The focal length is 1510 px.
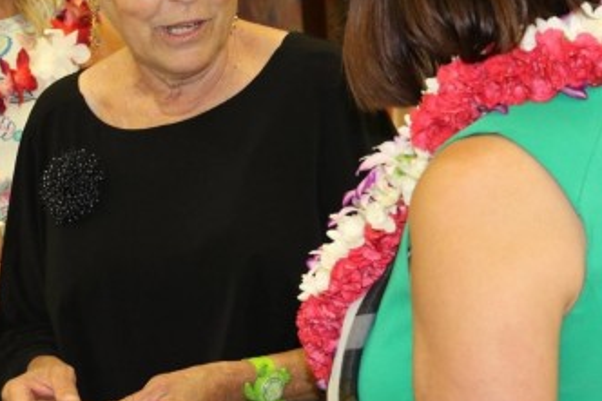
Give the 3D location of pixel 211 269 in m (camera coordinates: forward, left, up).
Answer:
(2.13, 0.13, -0.10)

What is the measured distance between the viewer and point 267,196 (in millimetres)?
2131

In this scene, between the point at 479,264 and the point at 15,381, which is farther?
the point at 15,381

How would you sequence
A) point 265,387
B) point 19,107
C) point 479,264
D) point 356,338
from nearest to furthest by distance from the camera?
point 479,264 → point 356,338 → point 265,387 → point 19,107

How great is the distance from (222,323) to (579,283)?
0.89 meters

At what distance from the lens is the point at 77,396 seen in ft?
7.04

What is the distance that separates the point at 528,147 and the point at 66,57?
180cm

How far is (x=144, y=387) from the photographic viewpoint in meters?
2.14

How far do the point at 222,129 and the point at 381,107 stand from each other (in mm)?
642

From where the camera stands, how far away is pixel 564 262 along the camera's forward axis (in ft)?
4.27

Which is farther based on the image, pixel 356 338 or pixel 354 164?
pixel 354 164

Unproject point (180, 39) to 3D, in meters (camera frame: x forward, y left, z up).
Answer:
(2.16, 0.17, 0.23)

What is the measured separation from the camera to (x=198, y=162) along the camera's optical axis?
2.19m

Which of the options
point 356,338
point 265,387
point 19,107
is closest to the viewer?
point 356,338

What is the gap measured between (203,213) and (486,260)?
3.03 feet

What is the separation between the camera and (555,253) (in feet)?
4.25

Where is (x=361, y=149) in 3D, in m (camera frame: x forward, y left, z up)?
(2.16, -0.09, 0.07)

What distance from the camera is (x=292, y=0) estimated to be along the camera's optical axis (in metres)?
6.13

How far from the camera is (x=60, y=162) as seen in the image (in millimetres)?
2256

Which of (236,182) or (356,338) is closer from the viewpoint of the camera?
(356,338)

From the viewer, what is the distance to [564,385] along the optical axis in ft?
4.46

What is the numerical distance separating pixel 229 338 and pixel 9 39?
3.81 feet

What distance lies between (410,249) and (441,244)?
0.26ft
